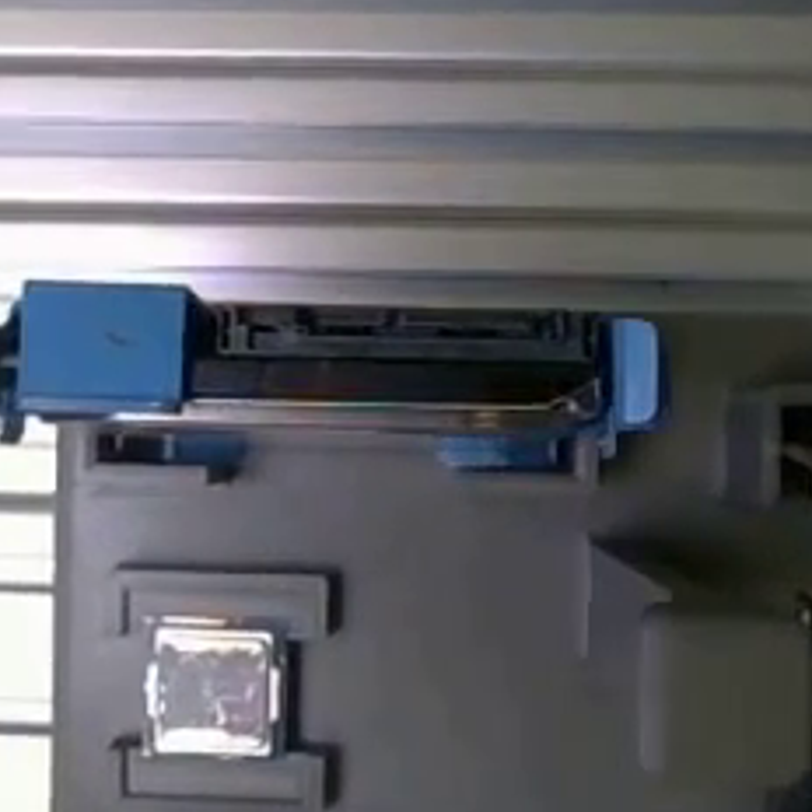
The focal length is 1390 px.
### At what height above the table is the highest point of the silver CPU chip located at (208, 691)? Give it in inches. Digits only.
0.8

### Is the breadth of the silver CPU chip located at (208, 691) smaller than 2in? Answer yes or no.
Yes

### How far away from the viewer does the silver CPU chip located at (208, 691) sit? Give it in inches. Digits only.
14.1

